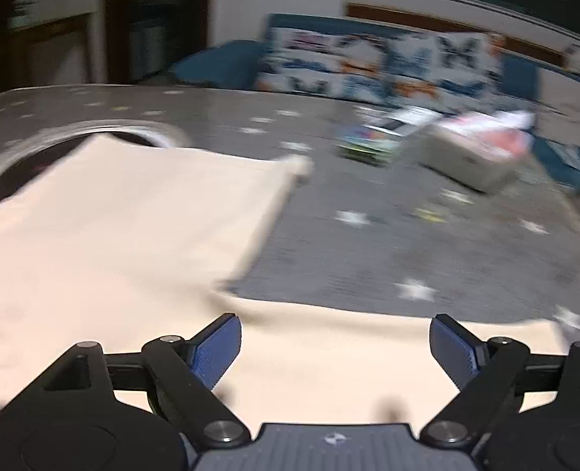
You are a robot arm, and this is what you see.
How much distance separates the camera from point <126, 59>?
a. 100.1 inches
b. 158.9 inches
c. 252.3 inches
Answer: a.
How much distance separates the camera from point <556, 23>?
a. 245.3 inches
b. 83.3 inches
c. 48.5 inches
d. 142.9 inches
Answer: b.
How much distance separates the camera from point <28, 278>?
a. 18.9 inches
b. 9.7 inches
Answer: b.
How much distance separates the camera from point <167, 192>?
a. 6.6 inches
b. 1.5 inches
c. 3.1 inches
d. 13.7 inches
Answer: d.
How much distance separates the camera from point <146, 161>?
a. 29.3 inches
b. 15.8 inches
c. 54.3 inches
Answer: b.
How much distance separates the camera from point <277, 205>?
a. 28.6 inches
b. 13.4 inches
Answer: b.
